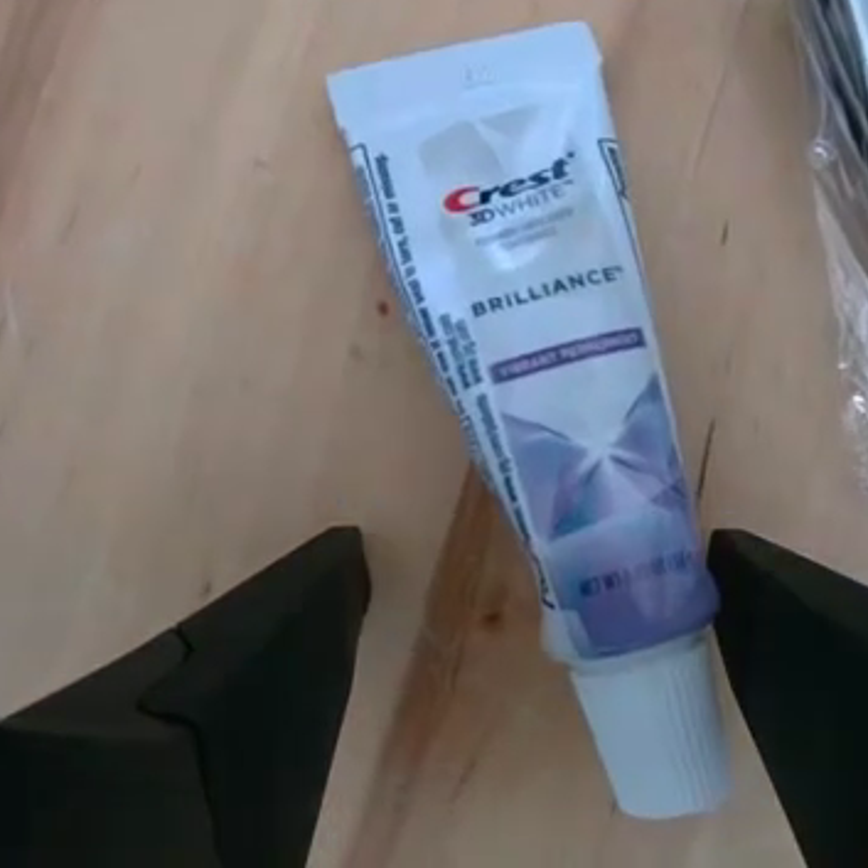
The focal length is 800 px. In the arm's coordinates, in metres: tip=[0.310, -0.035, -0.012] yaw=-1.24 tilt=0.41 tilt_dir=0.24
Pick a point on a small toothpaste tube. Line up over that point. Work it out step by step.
Small toothpaste tube: pixel (547, 451)
Where the gripper would land: (540, 571)
Error right in the image: about -0.001 m
Error up in the image: about 0.016 m
Image right, in the arm's axes = (cos(yaw), sin(yaw)) = (cos(-1.24), sin(-1.24)) = (0.325, -0.946)
Image up, in the arm's axes = (-sin(yaw), cos(yaw)) = (0.946, 0.325)
Move = error right * image right + error up * image up = -0.001 * (0.325, -0.946) + 0.016 * (0.946, 0.325) = (0.015, 0.006) m
Target = tip + move = (0.310, -0.035) + (0.015, 0.006) = (0.325, -0.029) m
Length of the move = sqrt(0.015^2 + 0.006^2) = 0.016 m
Already lined up (within 0.02 m)? 0.016 < 0.02, so yes
